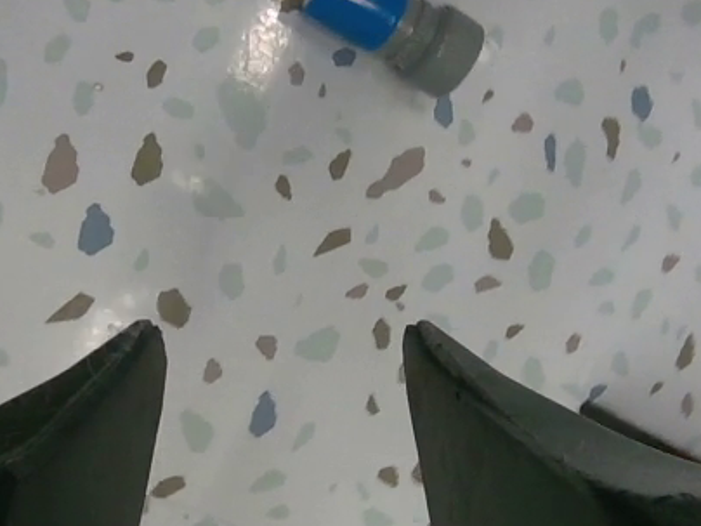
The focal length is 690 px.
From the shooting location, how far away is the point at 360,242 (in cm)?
28.6

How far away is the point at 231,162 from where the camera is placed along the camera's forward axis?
25.9 cm

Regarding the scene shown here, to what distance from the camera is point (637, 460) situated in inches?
3.09

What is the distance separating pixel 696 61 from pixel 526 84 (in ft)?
0.313

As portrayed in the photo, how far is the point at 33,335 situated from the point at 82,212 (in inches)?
1.94

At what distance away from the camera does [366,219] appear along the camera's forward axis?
285 millimetres

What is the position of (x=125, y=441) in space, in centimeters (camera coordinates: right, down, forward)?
(-3.8, 3.0, 11.2)

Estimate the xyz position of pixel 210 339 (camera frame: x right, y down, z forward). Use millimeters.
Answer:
(-56, 30, 269)

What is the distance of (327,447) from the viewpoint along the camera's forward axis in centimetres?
29.8

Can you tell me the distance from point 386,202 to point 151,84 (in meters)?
0.105

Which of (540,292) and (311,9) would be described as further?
(540,292)

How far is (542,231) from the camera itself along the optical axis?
320 mm

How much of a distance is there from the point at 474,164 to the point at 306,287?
0.091 m

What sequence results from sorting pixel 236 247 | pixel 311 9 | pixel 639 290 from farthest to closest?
pixel 639 290, pixel 236 247, pixel 311 9

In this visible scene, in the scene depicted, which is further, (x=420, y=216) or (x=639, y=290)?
(x=639, y=290)

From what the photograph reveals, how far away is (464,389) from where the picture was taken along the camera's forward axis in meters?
0.105

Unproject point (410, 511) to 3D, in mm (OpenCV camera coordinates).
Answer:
(27, 115, 321)

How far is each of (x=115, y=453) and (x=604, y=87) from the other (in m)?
0.284

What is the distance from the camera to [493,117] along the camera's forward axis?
299mm

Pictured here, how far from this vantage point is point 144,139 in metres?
0.245

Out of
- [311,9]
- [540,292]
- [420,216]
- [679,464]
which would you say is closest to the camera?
[679,464]

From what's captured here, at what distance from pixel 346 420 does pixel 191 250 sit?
0.336ft

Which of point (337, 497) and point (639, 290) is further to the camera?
point (639, 290)
